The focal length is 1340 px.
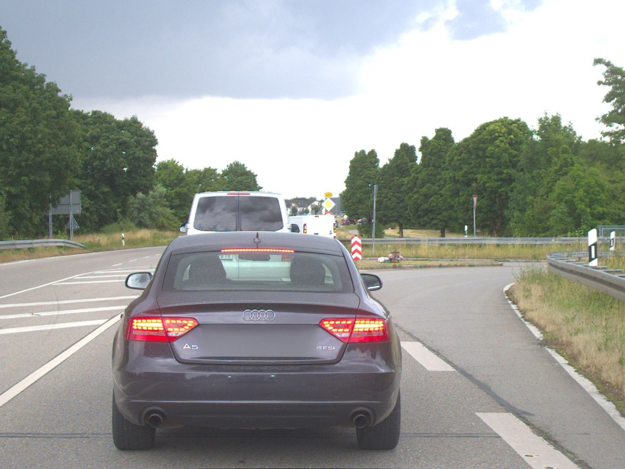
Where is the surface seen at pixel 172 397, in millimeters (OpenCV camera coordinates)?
(-793, 918, 7582)

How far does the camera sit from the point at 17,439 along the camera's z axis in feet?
29.6

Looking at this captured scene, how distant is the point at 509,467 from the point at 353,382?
4.13 feet

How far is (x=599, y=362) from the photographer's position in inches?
524

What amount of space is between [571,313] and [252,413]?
12.1 metres

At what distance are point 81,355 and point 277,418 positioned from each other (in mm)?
7316

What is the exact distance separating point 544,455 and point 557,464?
0.35m

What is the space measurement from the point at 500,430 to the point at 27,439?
10.9ft

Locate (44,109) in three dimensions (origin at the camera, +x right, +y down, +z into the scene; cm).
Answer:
(-1347, -626, 6707)

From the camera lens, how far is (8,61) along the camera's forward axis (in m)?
67.4

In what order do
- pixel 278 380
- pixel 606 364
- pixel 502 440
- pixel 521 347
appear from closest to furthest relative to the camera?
pixel 278 380, pixel 502 440, pixel 606 364, pixel 521 347

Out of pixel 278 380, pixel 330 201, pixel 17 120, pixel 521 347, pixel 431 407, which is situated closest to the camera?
pixel 278 380

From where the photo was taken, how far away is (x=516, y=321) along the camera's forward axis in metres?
19.8

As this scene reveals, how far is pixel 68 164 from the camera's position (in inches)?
2721

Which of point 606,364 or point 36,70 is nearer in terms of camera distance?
point 606,364

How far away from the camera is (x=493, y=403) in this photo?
11.1 metres

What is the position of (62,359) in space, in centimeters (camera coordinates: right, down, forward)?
(-264, 131, 1404)

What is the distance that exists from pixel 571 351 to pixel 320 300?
786 centimetres

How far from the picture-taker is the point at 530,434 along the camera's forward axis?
9.42m

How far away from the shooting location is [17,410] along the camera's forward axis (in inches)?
408

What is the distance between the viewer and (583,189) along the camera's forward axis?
67314mm

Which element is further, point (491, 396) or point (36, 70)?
point (36, 70)
